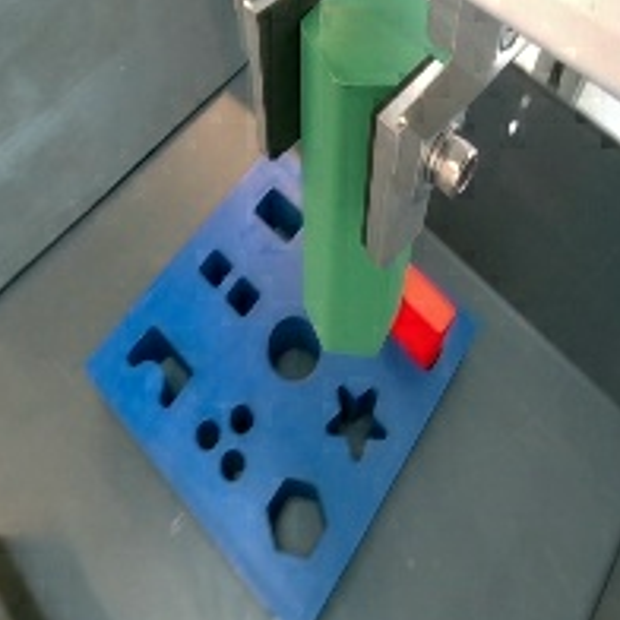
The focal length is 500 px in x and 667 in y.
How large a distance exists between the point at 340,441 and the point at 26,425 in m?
0.273

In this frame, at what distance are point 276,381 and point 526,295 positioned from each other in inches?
9.30

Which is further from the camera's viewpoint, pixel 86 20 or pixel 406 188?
pixel 86 20

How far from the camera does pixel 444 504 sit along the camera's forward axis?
40.3 cm

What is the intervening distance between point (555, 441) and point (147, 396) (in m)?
0.337

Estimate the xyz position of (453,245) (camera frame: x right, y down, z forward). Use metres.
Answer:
(0.141, -0.048, 0.479)

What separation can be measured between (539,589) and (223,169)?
407 millimetres

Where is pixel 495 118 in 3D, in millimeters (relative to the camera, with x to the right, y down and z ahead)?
(153, -118, 399)

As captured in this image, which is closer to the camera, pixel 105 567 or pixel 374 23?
pixel 374 23

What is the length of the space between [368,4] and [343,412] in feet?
1.010

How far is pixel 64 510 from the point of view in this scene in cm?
40.5

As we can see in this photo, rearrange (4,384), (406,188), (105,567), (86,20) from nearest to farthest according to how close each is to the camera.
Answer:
(406,188), (105,567), (4,384), (86,20)

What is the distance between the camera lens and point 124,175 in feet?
1.690

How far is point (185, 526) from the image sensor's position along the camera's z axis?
0.400 meters

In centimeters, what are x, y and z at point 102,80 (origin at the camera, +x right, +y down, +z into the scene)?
(-21.2, -17.6, 49.5)

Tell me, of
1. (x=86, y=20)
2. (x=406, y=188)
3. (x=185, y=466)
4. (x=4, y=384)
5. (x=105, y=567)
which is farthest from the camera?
(x=86, y=20)

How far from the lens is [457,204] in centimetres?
45.9

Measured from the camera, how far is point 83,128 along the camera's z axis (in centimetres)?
49.1

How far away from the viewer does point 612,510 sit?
0.400 metres

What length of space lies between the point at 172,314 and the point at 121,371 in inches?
2.02

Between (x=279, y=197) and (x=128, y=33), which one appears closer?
(x=279, y=197)

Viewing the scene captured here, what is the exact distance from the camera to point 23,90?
462mm

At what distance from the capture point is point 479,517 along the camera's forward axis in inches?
15.74
